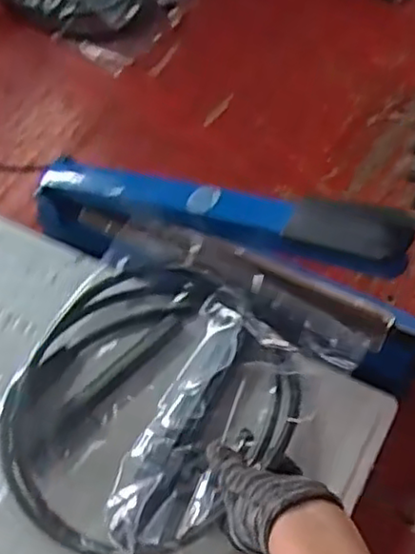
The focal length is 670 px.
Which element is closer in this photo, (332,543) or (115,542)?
(332,543)

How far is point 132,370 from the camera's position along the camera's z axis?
59.1cm

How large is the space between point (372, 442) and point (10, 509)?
0.990ft

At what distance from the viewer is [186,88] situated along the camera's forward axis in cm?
78.2

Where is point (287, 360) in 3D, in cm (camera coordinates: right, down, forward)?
(6.9, 7.2, 55.9)

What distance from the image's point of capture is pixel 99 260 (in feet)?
2.120

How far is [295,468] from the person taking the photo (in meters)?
0.527

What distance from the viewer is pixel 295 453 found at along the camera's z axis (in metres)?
0.532

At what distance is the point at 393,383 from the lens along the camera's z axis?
56.8 centimetres

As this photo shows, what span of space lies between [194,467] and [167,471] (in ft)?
0.072

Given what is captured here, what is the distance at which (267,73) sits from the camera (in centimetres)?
79.0

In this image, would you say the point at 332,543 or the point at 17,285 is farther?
the point at 17,285

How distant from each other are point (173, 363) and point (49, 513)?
0.517ft

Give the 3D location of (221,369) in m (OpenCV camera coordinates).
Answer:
(0.013, 0.079, 0.556)

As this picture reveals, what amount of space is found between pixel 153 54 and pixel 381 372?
0.473 meters

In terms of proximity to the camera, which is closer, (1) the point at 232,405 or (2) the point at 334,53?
(1) the point at 232,405

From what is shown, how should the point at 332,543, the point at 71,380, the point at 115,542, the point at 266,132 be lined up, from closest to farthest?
the point at 332,543 < the point at 115,542 < the point at 71,380 < the point at 266,132

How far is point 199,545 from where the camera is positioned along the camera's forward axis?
0.484 metres

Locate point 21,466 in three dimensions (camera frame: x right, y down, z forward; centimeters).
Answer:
(-15.1, 15.8, 55.3)

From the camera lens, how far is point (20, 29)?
0.844m

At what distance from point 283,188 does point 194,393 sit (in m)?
0.279

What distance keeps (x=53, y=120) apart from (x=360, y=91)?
1.146 ft

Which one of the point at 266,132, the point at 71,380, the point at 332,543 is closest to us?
the point at 332,543
